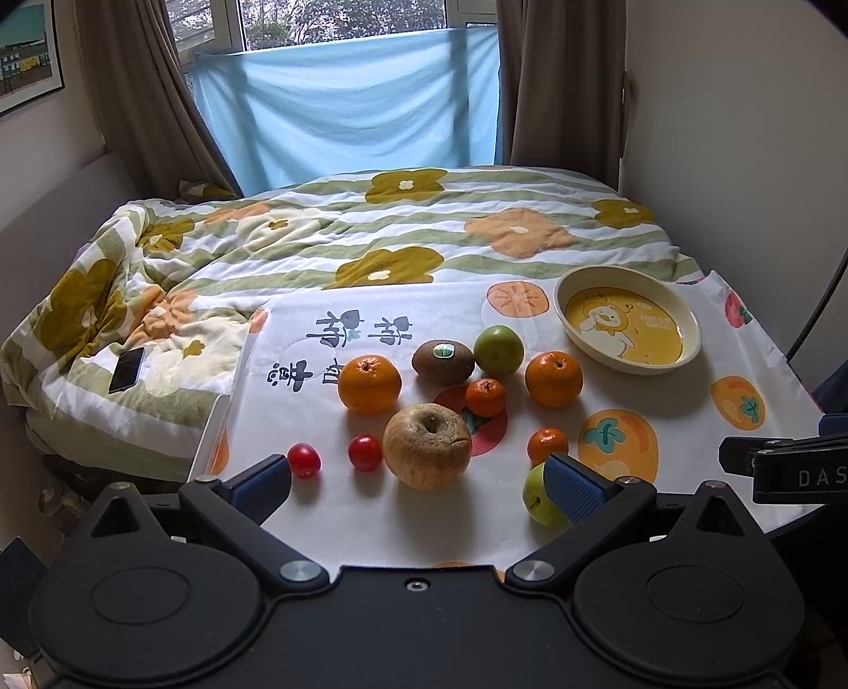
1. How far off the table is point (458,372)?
24 mm.
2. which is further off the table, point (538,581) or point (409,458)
Point (538,581).
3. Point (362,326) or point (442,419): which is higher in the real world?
Point (442,419).
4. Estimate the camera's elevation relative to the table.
316 mm.
